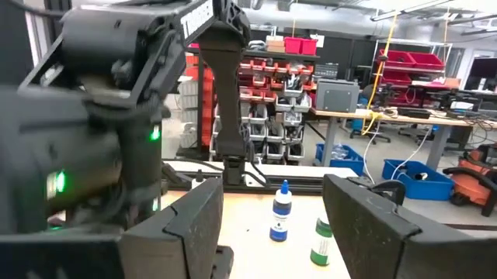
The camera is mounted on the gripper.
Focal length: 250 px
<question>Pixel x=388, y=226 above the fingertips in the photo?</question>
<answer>No</answer>
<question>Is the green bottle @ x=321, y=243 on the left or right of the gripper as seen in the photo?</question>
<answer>Right</answer>
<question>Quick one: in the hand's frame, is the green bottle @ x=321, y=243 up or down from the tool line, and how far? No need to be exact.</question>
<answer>Down by 9 inches</answer>
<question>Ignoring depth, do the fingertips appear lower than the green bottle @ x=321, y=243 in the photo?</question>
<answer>No</answer>
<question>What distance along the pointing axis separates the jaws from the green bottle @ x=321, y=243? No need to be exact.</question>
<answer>9 inches</answer>
